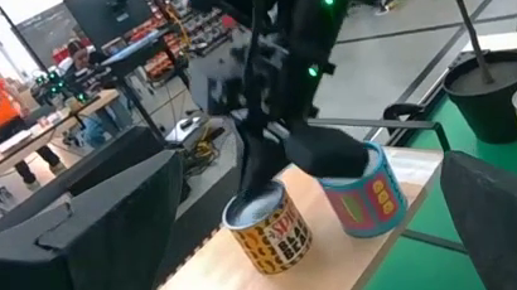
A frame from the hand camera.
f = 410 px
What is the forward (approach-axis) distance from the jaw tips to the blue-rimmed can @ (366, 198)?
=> 19.5 centimetres along the approach axis.
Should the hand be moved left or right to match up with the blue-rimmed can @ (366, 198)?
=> The answer is right.
